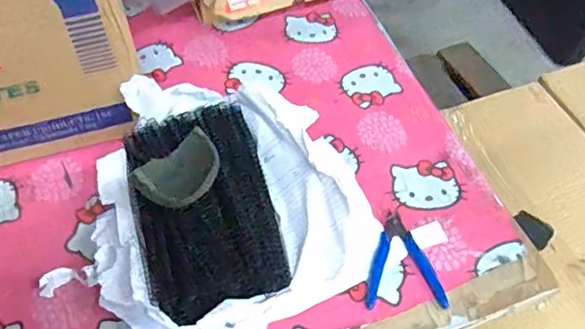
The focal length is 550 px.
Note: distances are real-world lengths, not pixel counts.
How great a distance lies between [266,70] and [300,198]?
10.34 inches

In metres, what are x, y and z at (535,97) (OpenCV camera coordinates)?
(0.443, -0.122, 1.003)

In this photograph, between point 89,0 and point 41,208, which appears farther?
point 41,208

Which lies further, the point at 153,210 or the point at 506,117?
the point at 506,117

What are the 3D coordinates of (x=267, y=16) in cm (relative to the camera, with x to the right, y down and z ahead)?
(-3.8, -22.6, 84.3)

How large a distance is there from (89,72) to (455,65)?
1.370 meters

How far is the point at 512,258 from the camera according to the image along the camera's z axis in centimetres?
61.3

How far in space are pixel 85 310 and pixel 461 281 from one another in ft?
1.308

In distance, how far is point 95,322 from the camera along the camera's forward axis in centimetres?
56.2

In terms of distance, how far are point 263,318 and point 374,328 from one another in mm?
121

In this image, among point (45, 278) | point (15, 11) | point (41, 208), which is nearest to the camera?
point (15, 11)

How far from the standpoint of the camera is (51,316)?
564 millimetres

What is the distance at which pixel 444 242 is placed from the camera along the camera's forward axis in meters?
0.623

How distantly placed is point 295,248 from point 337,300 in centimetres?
7.3

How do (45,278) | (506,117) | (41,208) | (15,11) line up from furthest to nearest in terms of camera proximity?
(506,117)
(41,208)
(45,278)
(15,11)

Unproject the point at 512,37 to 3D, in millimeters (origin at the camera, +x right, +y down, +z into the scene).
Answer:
(666, -384, 1666)

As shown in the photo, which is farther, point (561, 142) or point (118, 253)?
point (561, 142)

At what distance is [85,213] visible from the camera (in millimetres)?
641

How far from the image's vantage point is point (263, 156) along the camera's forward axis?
628mm

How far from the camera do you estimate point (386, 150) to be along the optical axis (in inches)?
27.75

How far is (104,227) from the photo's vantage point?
0.604 metres

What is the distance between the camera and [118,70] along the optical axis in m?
0.622

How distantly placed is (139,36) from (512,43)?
1.233m
